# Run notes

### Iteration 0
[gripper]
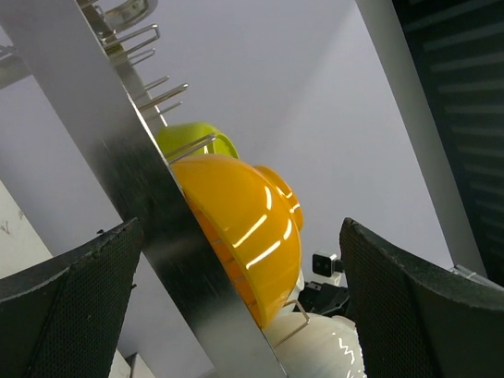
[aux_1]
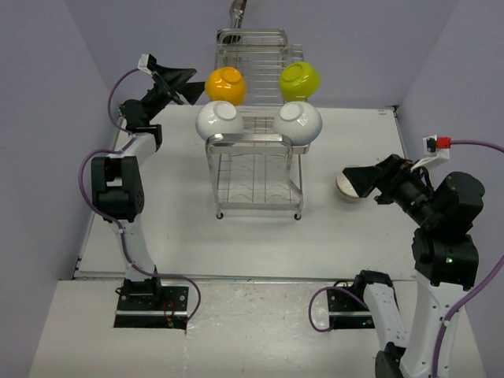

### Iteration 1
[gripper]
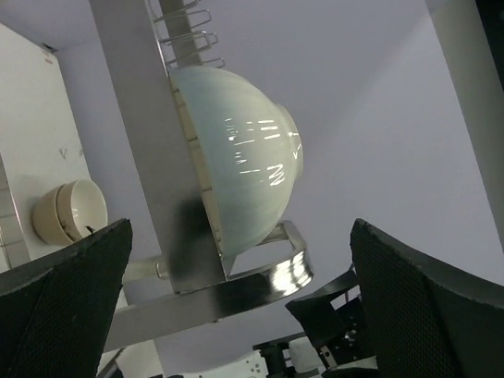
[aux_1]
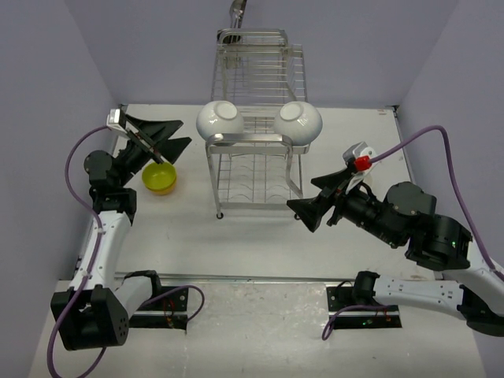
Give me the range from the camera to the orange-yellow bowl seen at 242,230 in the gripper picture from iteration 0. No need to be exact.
18 centimetres
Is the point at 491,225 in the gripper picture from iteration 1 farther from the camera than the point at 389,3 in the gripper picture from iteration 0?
no
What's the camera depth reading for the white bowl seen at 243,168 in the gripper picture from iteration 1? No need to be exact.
17 centimetres
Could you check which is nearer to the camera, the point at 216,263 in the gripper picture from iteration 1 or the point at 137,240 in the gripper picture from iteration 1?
the point at 216,263 in the gripper picture from iteration 1
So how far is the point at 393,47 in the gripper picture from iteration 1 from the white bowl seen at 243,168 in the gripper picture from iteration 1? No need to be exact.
90 centimetres
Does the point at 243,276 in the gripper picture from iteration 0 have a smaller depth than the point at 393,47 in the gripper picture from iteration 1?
yes
